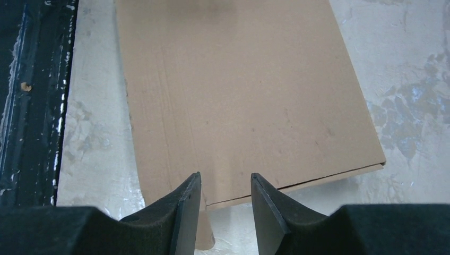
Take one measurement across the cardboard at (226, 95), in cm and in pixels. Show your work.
True size ≈ 23.8 cm
Edge pixels: (129, 109), (356, 77)
Apparent size = sqrt((356 - 129)^2 + (109 - 77)^2) = 229 px
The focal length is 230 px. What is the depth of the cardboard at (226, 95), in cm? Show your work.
Distance from the camera = focal length * true size / apparent size = 230 * 23.8 / 229 = 23.9 cm
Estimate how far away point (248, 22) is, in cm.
25.2
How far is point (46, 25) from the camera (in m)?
0.309
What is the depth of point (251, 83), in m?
0.238
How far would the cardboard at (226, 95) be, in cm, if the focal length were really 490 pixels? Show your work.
Distance from the camera = focal length * true size / apparent size = 490 * 23.8 / 229 = 50.9 cm
